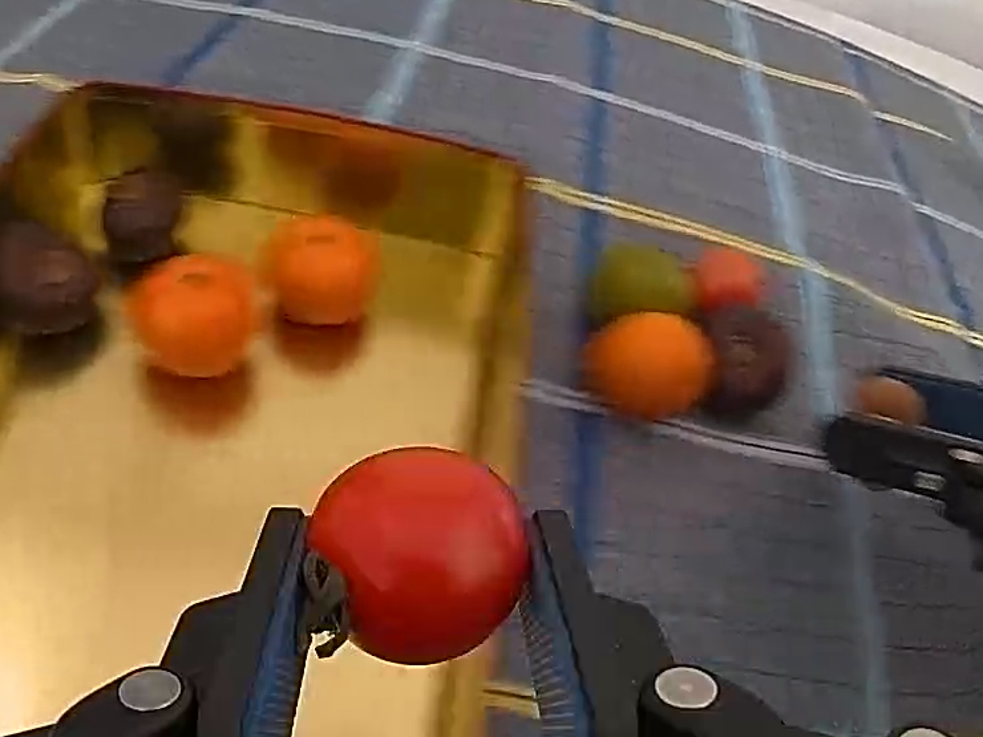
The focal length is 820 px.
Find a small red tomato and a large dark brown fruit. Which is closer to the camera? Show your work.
Small red tomato: pixel (421, 535), depth ≈ 10.6 cm
Large dark brown fruit: pixel (753, 355), depth ≈ 27.4 cm
Compare the depths: 10.6 < 27.4
Answer: small red tomato
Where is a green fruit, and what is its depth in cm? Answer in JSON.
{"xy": [635, 278], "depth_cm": 28.5}
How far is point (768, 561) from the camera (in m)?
0.246
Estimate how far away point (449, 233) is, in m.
0.315
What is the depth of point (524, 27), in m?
0.475
